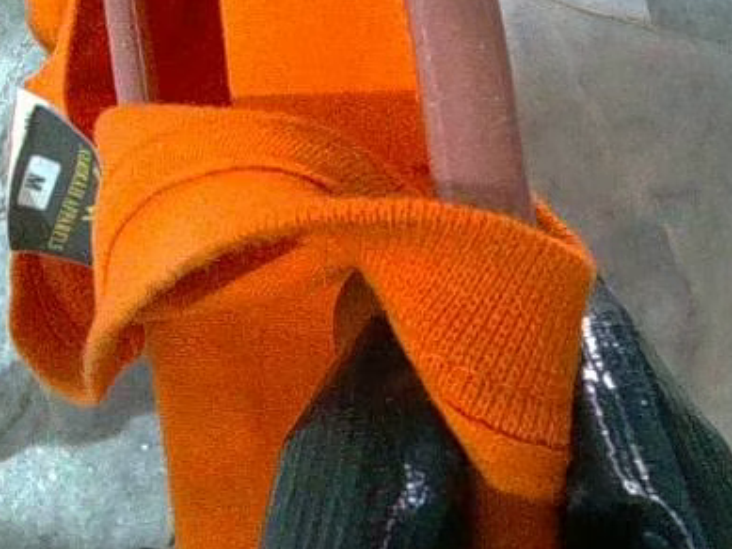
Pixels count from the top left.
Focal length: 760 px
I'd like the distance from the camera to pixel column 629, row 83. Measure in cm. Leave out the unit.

67.5

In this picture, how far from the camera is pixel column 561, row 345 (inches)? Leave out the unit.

2.4

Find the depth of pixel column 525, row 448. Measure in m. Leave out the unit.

0.060

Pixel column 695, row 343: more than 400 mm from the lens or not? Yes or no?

Yes

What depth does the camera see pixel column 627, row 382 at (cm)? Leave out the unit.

6.1

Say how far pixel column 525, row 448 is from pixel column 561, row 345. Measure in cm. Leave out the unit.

0.9

